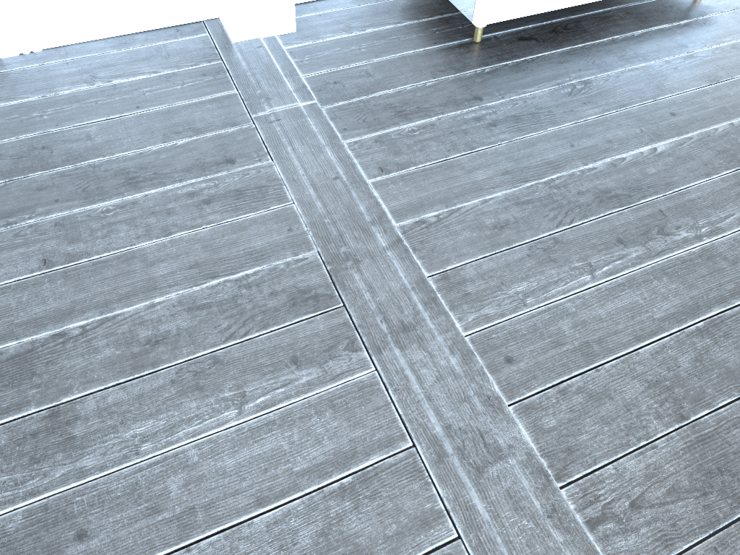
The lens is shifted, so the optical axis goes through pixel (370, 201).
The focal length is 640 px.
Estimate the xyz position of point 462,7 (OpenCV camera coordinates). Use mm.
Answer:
(305, -638, 2091)

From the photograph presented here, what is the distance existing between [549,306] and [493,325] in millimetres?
144

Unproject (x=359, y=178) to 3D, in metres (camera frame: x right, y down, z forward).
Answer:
(-0.03, -0.06, 1.71)

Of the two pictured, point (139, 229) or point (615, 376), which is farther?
point (139, 229)

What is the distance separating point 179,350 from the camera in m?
1.33

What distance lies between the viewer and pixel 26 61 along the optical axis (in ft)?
6.62

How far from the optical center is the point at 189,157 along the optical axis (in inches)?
68.5

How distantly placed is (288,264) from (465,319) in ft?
1.40

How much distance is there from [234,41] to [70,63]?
519 millimetres

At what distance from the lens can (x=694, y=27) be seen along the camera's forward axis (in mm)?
2334

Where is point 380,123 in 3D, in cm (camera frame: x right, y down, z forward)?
(3, -23, 188)

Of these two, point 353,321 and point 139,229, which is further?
point 139,229

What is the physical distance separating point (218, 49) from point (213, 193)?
0.67 metres

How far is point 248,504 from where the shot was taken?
1122 millimetres

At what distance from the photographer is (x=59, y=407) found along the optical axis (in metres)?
1.23

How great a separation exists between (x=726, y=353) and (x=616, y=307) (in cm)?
24

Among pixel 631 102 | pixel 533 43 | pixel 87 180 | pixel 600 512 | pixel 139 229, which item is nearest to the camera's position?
pixel 600 512

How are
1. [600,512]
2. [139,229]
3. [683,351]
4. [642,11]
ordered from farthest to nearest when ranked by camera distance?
1. [642,11]
2. [139,229]
3. [683,351]
4. [600,512]

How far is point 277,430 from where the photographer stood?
1.22 metres

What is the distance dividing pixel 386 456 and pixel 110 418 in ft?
1.75

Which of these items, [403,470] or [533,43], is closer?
[403,470]

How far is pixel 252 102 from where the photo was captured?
1.92m

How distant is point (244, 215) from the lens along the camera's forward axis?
1.60m
